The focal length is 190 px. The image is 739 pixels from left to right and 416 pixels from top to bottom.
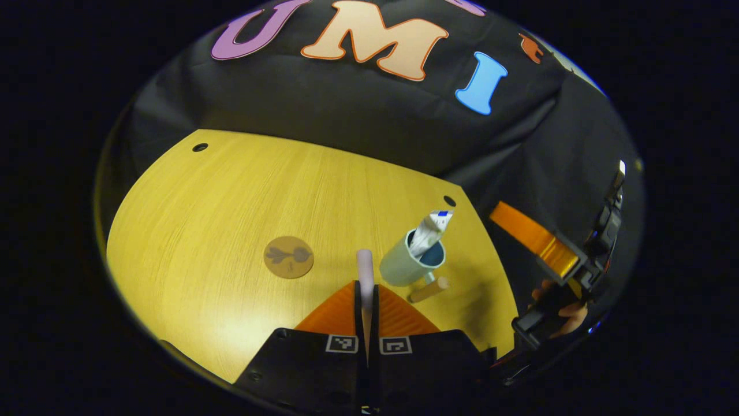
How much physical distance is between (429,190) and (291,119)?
516mm

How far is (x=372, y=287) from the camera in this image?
5.34 inches

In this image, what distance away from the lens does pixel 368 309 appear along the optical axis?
0.12 m

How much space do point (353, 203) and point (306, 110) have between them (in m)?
0.35

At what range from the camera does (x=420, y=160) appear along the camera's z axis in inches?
24.84

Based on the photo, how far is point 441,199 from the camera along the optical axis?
1.879 feet

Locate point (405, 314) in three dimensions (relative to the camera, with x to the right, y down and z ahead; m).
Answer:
(0.022, 0.072, 0.096)

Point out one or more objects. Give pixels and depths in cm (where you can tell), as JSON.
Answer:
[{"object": "white toothpaste", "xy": [428, 232]}, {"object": "pale toothbrush", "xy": [364, 270], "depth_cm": 14.2}, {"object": "pale blue-grey cup", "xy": [407, 264], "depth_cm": 24.4}, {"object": "round brown coaster", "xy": [288, 257], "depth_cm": 26.5}]

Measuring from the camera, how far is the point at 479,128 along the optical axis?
0.50m

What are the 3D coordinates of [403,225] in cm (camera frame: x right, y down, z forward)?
(7.9, 3.4, 42.0)

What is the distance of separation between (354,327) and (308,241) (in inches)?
9.56

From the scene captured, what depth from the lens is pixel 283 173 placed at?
0.42 m

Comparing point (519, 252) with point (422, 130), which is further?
point (519, 252)

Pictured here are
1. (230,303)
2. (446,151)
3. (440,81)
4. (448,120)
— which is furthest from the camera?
(446,151)

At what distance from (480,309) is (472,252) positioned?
0.608 feet

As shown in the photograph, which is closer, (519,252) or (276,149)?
(276,149)

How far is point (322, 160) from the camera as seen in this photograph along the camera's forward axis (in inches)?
20.08

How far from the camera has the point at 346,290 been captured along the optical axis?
12.9cm
